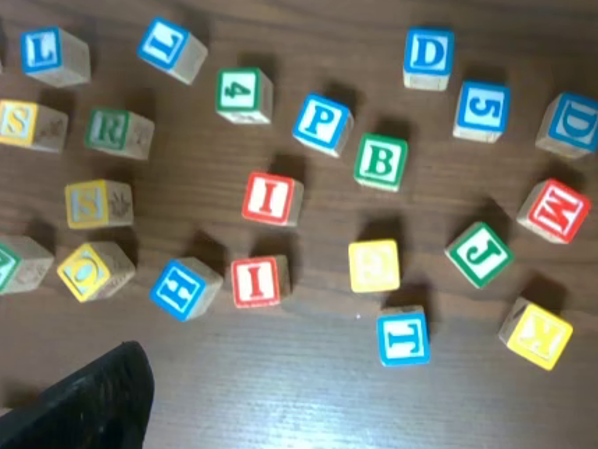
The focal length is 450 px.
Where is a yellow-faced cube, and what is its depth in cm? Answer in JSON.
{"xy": [16, 123], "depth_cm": 31.6}
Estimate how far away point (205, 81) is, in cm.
33.6
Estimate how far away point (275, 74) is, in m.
0.33
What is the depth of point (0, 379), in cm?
33.6
